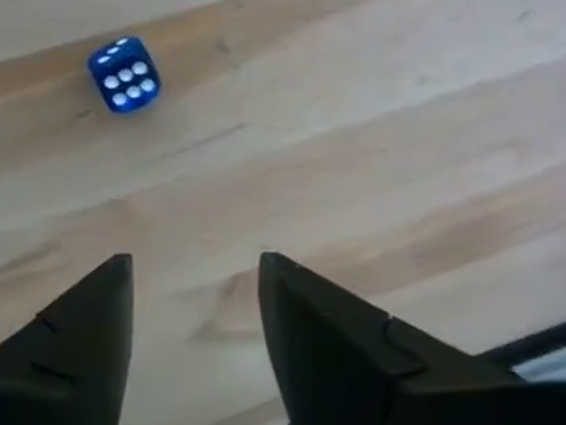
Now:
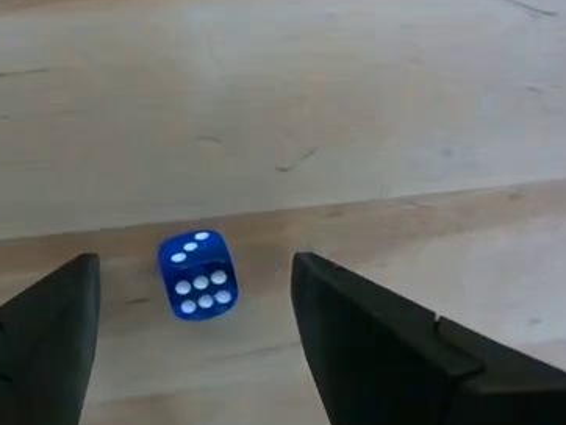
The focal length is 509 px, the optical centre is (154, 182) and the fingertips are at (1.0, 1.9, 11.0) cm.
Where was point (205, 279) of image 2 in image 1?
[128, 71]
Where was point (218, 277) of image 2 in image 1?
[139, 68]
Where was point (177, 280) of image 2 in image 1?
[105, 76]
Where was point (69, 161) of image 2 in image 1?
out of view
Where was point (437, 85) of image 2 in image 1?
out of view
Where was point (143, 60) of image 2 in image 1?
out of view
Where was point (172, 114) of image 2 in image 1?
out of view
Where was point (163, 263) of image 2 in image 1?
[93, 66]
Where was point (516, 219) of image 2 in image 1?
out of view
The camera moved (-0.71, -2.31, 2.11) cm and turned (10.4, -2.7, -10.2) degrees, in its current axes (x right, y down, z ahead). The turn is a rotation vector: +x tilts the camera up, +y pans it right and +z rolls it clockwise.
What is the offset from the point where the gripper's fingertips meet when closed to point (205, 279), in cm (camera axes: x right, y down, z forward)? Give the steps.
Same point in image 1: (128, 71)
Lens distortion: small
Corrected for the turn = (128, 71) rotated by (-10.4, 2.7, 10.2) degrees = (164, 164)
Parallax in y = 164 - 279 = -115 px
Pixels from centre = 164 - 182 = -18 px
Depth = (focal length * move down - pixels from centre * move ahead) / parallax = (509 * (-2.31) - (-18) * 2.11) / (-115) = (-1175.79 - (-37.98)) / (-115) = -1137.81 / (-115) = 9.9 cm
Right of the camera = (x - centre x) * depth / focal length = (205 - 154) * 9.9 / 509 = 1.0 cm
Down from the camera = (y - centre y) * depth / focal length = (279 - 182) * 9.9 / 509 = 1.9 cm
From the fingertips = (right, down, depth) - fingertips = (1.0, 1.9, 9.9) - (1.0, 1.9, 11.0) = (0.0, 0.0, -1.1) cm
Between the fingers? yes
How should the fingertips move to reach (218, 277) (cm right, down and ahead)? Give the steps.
Same point in image 1: (139, 68)
Lens distortion: small
Corrected for the turn = (139, 68) rotated by (-10.4, 2.7, 10.2) degrees = (175, 163)
Parallax in y = 163 - 277 = -114 px
Pixels from centre = 163 - 182 = -19 px
Depth = (focal length * move down - pixels from centre * move ahead) / parallax = (509 * (-2.31) - (-19) * 2.11) / (-114) = (-1175.79 - (-40.09)) / (-114) = -1135.7 / (-114) = 10.0 cm
Right of the camera = (x - centre x) * depth / focal length = (218 - 154) * 10.0 / 509 = 1.3 cm
Down from the camera = (y - centre y) * depth / focal length = (277 - 182) * 10.0 / 509 = 1.9 cm
From the fingertips = (right, down, depth) - fingertips = (1.3, 1.9, 10.0) - (1.0, 1.9, 11.0) = (0.3, 0.0, -1.0) cm
Between the fingers? yes
